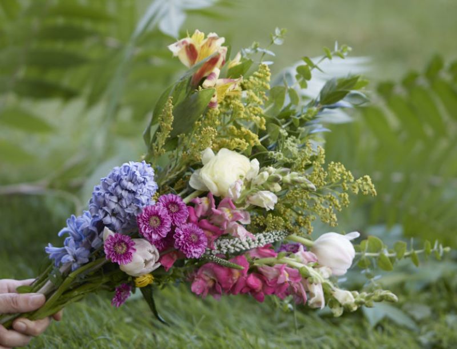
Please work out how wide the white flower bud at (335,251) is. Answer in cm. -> 4.3 centimetres
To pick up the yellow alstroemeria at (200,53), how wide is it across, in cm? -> 5.4 centimetres
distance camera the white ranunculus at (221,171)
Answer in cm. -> 88.4 centimetres
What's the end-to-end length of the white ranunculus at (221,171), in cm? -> 6.9 centimetres
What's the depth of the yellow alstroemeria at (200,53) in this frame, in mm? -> 946 millimetres
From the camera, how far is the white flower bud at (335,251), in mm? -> 913 millimetres
